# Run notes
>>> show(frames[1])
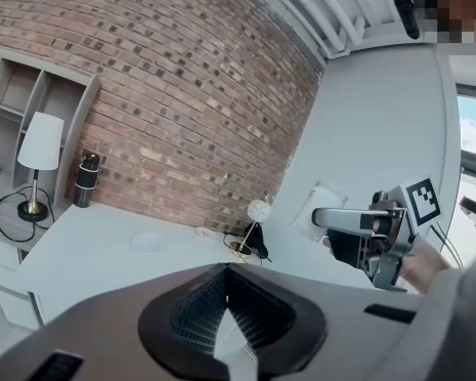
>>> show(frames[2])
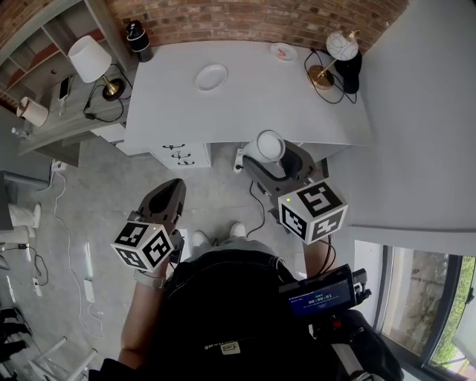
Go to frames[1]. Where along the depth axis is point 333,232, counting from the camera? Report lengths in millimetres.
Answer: Approximately 233 millimetres.
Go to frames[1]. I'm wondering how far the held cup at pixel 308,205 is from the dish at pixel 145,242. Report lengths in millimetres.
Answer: They're about 652 millimetres apart.
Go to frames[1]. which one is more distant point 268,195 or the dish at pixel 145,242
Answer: My answer is point 268,195.
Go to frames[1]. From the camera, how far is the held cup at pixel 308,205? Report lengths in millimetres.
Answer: 220 millimetres or so.
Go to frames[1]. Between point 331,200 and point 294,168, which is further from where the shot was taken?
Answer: Point 294,168, by depth.
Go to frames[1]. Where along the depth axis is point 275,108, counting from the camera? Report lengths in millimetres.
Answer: That's 1076 millimetres.
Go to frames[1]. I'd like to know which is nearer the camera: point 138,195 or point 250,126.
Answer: Closer: point 138,195
